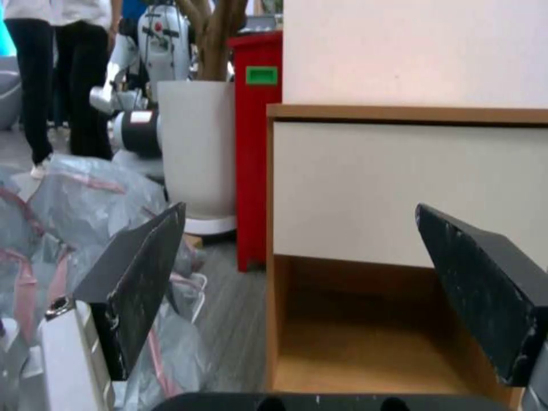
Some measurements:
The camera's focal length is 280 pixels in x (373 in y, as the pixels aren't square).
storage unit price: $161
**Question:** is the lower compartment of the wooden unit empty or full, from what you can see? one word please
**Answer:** empty

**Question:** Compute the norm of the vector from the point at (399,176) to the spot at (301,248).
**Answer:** About 15.1 centimeters apart.

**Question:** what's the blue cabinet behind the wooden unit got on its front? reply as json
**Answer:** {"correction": "the cabinet is red, not blue", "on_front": "a green rectangular label or handle"}

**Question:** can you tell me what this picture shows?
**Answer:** a gripper's two dark fingers in front of a wooden unit with a white front panel, with plastic bags on the floor, a potted plant, a robot and people's legs behind.

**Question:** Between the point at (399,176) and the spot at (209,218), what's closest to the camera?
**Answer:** The point at (399,176).

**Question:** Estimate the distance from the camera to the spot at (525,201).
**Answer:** Its depth is about 34.3 centimeters.

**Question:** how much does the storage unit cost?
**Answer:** it's $161

